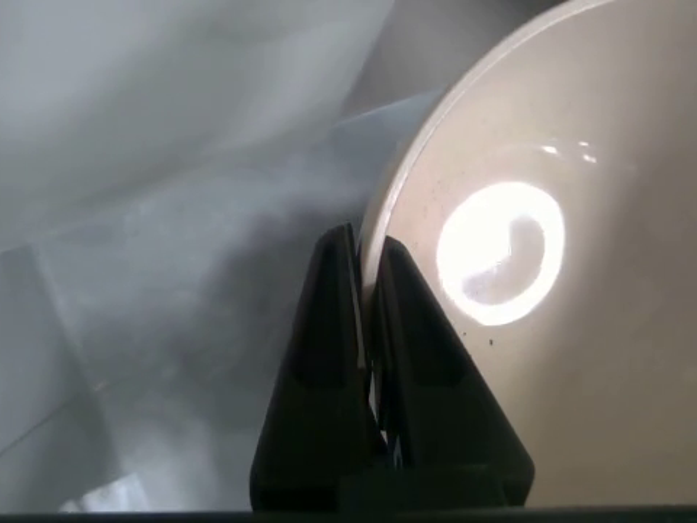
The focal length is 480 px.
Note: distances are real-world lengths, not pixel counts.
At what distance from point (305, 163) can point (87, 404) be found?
1.583ft

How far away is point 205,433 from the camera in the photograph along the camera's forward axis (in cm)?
73.6

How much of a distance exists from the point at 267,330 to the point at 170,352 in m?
0.152

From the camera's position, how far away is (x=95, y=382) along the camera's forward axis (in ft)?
2.267

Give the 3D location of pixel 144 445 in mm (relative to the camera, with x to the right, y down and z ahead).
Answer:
(-316, 284, 714)

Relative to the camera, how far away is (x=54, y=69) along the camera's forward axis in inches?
8.11

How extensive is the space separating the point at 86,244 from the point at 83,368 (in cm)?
18.4

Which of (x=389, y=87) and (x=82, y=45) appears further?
(x=389, y=87)

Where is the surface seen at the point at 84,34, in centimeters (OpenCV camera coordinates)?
(-10.8, -9.4, 19.0)

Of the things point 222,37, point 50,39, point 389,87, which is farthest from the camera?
point 389,87

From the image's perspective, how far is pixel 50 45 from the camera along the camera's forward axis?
188 millimetres

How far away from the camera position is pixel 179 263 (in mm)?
706

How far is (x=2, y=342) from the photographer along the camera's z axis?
51.4 centimetres

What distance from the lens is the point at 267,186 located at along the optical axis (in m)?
0.727

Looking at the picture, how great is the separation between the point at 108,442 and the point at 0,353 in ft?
0.828

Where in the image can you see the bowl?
(603, 249)

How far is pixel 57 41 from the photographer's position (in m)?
0.187

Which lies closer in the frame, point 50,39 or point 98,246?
point 50,39
